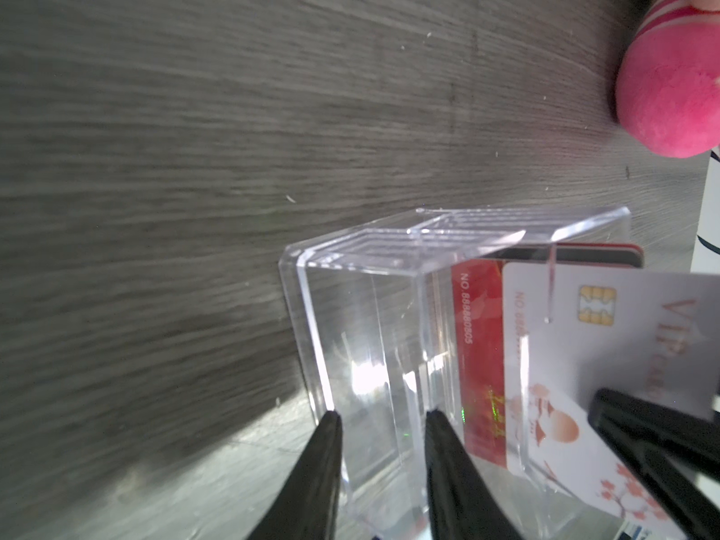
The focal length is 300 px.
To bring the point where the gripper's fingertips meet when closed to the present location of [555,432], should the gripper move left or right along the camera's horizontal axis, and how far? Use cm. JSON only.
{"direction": "right", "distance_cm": 6.3}

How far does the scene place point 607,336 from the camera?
0.084m

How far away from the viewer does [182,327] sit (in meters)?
0.088

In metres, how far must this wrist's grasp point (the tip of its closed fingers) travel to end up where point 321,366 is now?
0.029

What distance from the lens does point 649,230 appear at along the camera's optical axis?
28.9 cm

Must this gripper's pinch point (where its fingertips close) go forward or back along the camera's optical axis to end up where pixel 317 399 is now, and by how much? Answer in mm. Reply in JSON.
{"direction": "forward", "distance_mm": 19}

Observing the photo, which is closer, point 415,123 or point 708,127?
point 415,123

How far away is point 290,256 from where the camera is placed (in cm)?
9.8

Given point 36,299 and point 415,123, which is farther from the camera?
point 415,123

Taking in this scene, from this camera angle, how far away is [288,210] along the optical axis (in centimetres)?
9.6

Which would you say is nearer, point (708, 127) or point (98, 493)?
point (98, 493)

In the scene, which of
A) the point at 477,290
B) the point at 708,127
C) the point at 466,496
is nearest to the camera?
the point at 466,496

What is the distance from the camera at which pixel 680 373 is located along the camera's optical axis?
0.073 metres

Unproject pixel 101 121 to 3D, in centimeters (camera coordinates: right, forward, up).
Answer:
(-5.9, 7.1, 3.2)

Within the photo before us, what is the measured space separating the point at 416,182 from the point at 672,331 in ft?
0.290

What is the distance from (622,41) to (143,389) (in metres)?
0.322

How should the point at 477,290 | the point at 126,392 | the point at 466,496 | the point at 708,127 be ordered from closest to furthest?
the point at 466,496 < the point at 126,392 < the point at 477,290 < the point at 708,127

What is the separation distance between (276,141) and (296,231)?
26 mm

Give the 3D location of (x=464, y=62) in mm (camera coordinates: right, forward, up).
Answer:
(44, 123, 82)

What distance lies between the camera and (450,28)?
4.59 inches

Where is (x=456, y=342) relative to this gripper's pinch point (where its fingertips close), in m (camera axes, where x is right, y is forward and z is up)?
(0.034, 0.025, 0.021)

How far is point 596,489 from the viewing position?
0.097 m

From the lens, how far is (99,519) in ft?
0.281

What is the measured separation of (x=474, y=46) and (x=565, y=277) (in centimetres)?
10.0

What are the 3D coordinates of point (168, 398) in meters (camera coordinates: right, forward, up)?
(-0.053, 0.089, -0.034)

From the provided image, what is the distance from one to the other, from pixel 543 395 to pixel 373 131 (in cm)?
10.5

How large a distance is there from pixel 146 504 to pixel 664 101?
298 mm
